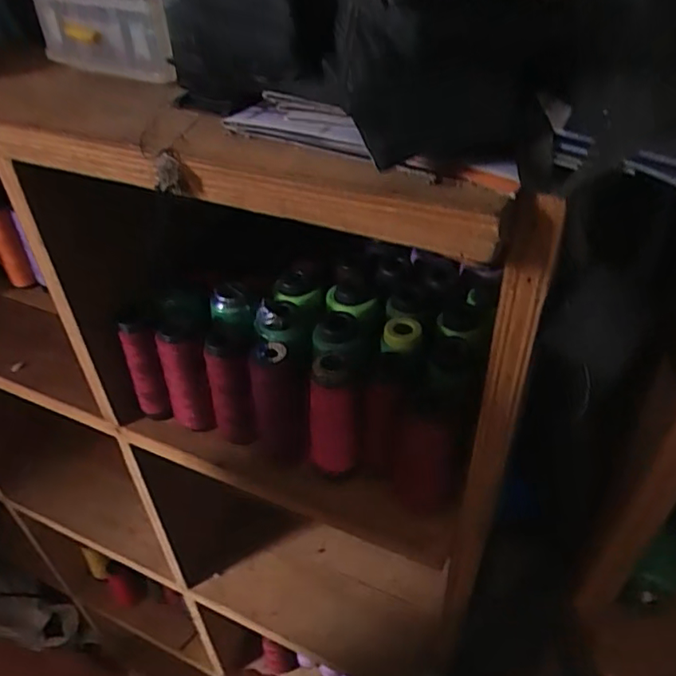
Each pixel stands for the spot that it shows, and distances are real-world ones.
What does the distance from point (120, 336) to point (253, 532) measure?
1.527 feet

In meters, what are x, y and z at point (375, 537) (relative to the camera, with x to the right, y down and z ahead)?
(0.031, 0.165, 0.470)

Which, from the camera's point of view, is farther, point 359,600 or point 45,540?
point 45,540

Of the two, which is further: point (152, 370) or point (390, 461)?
point (152, 370)

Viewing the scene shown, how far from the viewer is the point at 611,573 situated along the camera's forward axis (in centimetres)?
39.0

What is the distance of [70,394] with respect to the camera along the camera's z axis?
56.9 centimetres

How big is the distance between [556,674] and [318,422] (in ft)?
1.155

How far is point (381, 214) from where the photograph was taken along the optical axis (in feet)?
0.881

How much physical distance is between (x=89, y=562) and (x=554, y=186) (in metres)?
1.037

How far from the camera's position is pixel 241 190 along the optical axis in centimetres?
29.8

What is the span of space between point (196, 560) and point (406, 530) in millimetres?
509

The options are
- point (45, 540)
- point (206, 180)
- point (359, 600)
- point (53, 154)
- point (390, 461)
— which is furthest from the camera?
point (45, 540)

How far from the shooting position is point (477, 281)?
0.516m

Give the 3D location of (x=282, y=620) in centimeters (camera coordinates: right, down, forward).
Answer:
(-6.9, 35.0, 70.7)

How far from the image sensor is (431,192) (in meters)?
0.266

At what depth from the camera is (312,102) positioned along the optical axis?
29.2cm

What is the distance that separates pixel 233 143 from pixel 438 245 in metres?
0.135

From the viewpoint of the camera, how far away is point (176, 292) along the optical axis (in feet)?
1.612

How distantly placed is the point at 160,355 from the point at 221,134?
216mm

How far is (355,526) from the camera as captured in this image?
47.8 cm

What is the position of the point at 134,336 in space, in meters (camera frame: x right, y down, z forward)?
(-0.171, -0.001, 0.480)

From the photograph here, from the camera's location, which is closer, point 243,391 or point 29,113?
point 29,113

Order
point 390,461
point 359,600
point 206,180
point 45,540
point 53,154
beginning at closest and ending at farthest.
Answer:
point 206,180 < point 53,154 < point 390,461 < point 359,600 < point 45,540
